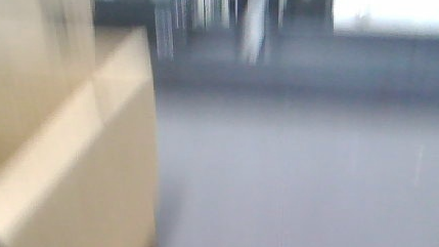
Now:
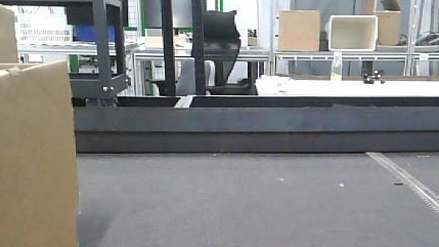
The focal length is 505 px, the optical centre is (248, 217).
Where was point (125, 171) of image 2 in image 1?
[197, 128]
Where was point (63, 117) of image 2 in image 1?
[145, 115]
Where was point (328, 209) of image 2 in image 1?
[402, 193]
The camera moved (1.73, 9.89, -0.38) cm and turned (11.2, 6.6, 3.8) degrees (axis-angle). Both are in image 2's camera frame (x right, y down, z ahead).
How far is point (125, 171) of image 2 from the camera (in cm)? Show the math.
Match in image 1: (197, 128)
Lens distortion: small
With the camera's turn undone = (197, 128) rotated by (-11.2, -6.6, -3.8) degrees = (136, 232)
Disparity in y = 232 − 171 = 61 px
Pixels from centre = 232 − 217 = 15 px
Depth = (focal length × move down − pixels from centre × move ahead) ÷ disparity = (505 × 9.89 − 15 × (-0.38)) ÷ 61 = (4994.45 − (-5.7)) ÷ 61 = 5000.15 ÷ 61 = 82.0 cm
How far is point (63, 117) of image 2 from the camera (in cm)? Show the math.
Match in image 1: (145, 115)
Lens distortion: small
With the camera's turn undone = (145, 115) rotated by (-11.2, -6.6, -3.8) degrees = (82, 223)
Disparity in y = 223 − 117 = 106 px
Pixels from centre = 223 − 217 = 6 px
Depth = (focal length × move down − pixels from centre × move ahead) ÷ disparity = (505 × 9.89 − 6 × (-0.38)) ÷ 106 = (4994.45 − (-2.28)) ÷ 106 = 4996.73 ÷ 106 = 47.1 cm
